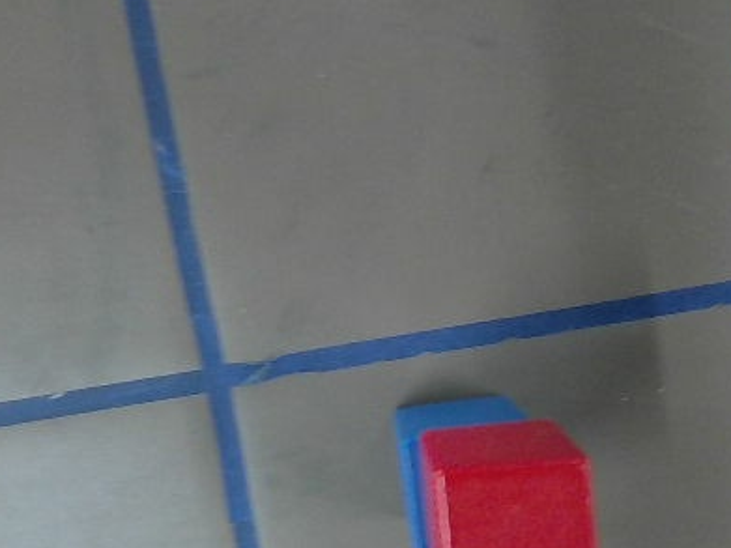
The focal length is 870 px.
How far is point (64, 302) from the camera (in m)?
0.34
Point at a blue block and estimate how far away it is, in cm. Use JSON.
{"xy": [472, 412], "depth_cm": 33.4}
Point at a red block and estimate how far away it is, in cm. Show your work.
Location: (505, 483)
Endpoints: (430, 525), (592, 509)
Apparent span = √((592 - 430)² + (525 - 509)²) = 163 px
Real span ≈ 4.9 cm
Depth = focal length · real span / apparent span = 870 · 4.9 / 163 = 26.2 cm
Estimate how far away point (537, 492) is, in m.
0.26
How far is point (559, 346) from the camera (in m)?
0.35
